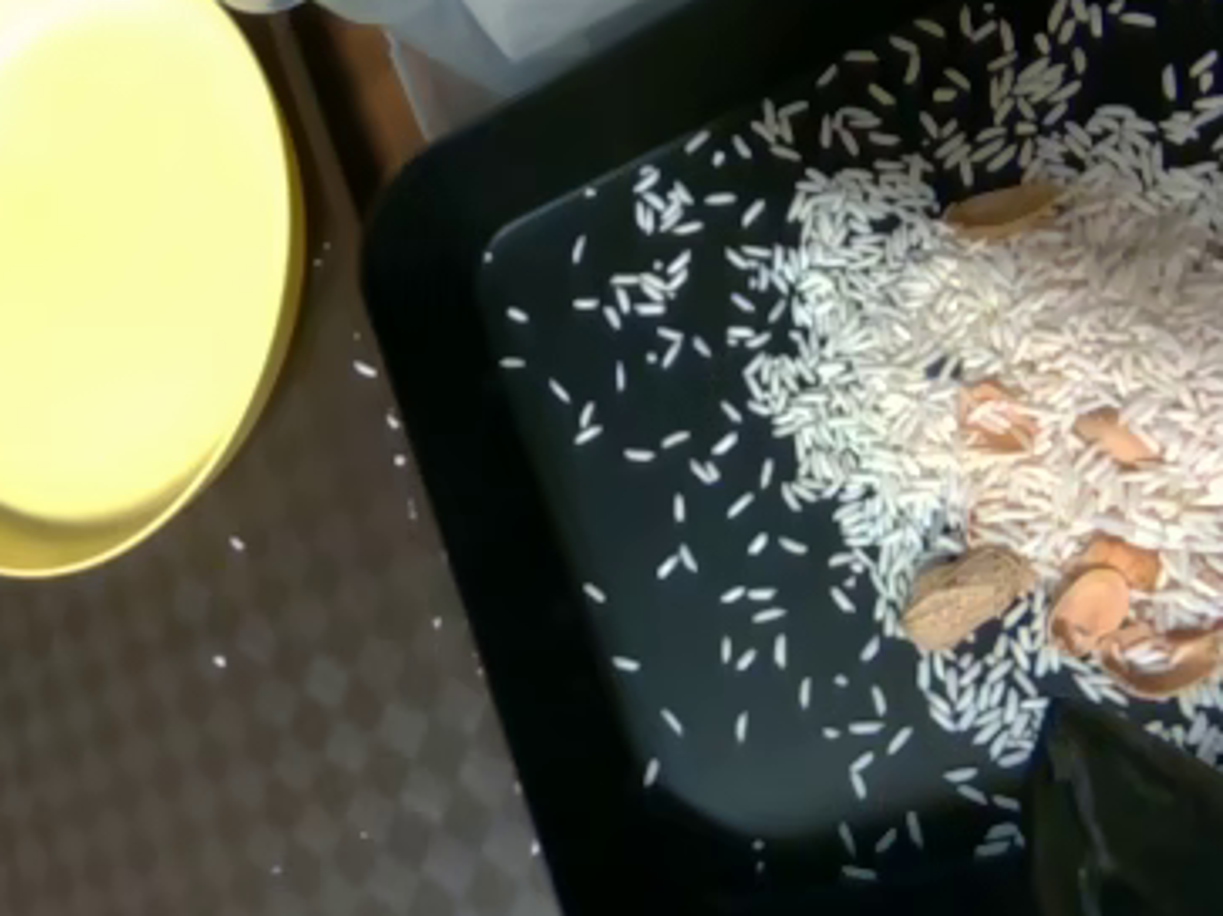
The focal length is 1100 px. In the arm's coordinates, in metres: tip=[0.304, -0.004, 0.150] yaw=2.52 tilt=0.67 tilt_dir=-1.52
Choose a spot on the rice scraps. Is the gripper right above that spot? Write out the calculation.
Rice scraps: pixel (1089, 365)
Where the gripper would land: (801, 605)
Error right in the image ≈ 0.056 m
Error up in the image ≈ 0.049 m
Image right, in the arm's axes = (cos(yaw), sin(yaw)) = (cos(2.52), sin(2.52)) = (-0.813, 0.582)
Image up, in the arm's axes = (-sin(yaw), cos(yaw)) = (-0.582, -0.813)
Move = error right × image right + error up × image up = 0.056 × (-0.813, 0.582) + 0.049 × (-0.582, -0.813) = (-0.074, -0.007) m
New position = tip + move = (0.304, -0.004) + (-0.074, -0.007) = (0.230, -0.011) m
Length of the move = √((-0.074)² + (-0.007)²) = 0.074 m
Lined up (within 0.02 m)? 0.074 ≥ 0.02, so no
